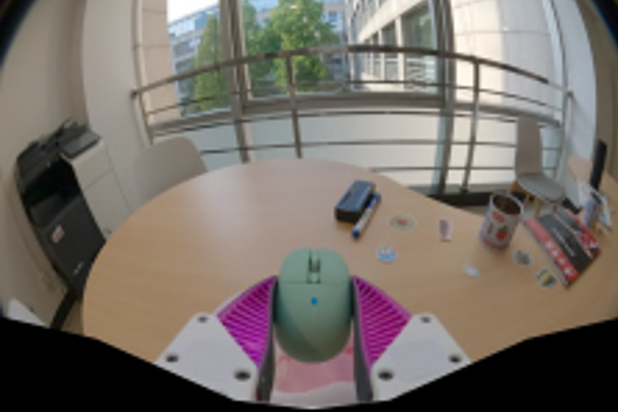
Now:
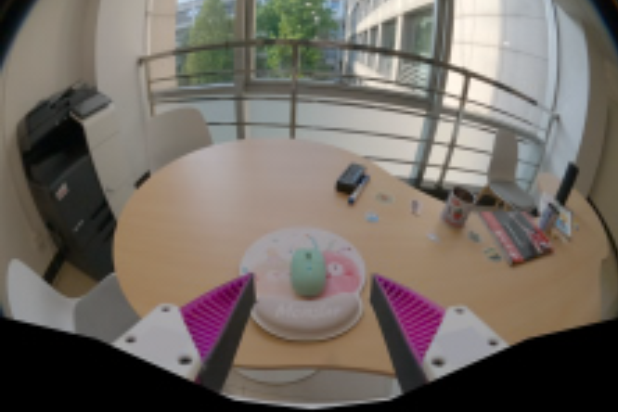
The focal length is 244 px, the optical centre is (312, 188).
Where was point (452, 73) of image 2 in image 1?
[460, 63]
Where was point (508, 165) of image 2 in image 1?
[533, 155]
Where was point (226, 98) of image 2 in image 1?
[226, 123]
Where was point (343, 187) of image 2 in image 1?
[345, 216]
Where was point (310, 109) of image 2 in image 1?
[314, 124]
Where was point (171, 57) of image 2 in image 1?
[163, 86]
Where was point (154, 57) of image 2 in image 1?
[147, 88]
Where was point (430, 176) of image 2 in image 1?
[453, 181]
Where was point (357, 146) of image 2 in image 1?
[371, 157]
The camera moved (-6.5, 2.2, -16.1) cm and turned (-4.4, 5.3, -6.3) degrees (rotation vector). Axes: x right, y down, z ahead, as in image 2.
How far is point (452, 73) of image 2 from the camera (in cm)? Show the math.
Same point in image 1: (460, 63)
Lens distortion: too large to triangulate
Estimated depth ≈ 149.0 cm
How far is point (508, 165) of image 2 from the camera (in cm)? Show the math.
Same point in image 1: (533, 155)
Lens distortion: too large to triangulate
Estimated depth ≈ 136.0 cm
